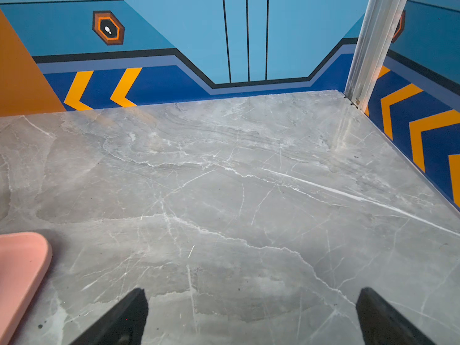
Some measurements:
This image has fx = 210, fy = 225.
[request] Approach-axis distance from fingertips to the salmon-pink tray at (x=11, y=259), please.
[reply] About 2.8 in
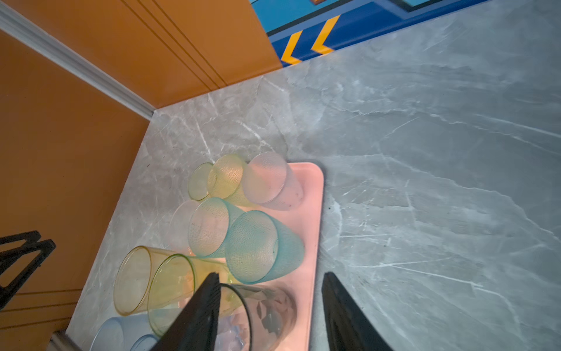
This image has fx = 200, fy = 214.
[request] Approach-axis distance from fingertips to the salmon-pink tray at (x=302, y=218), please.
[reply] About 8.2 in
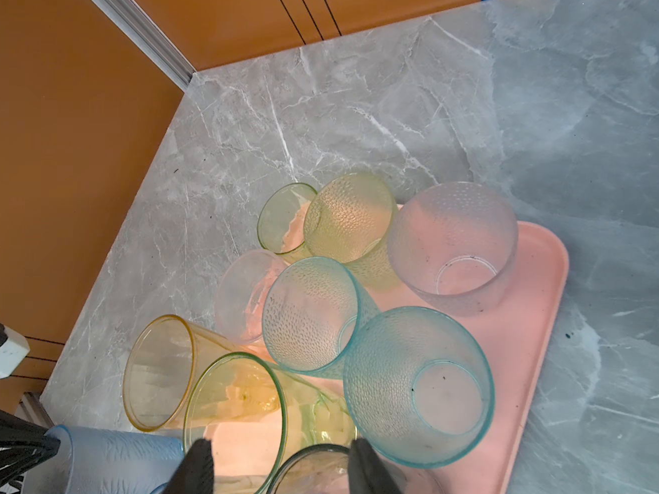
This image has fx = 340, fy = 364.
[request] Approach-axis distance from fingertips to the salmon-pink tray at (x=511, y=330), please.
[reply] About 6.0 in
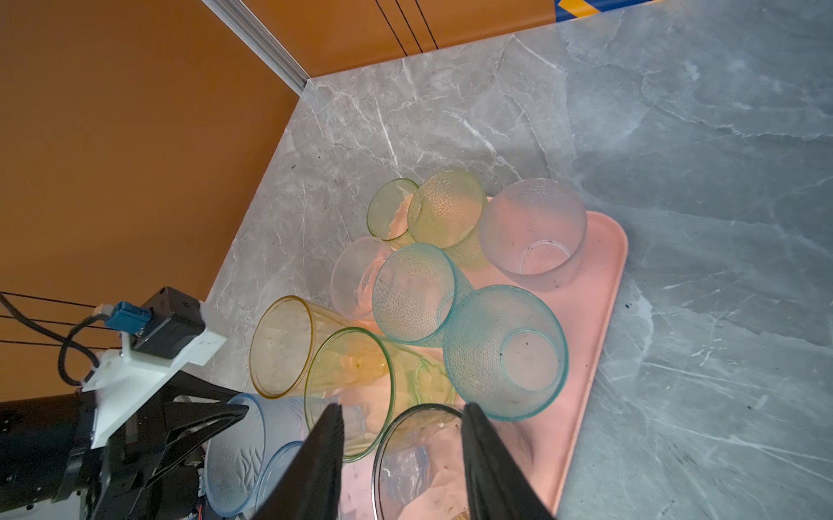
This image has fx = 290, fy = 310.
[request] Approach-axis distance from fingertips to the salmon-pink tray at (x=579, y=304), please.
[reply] About 6.4 in
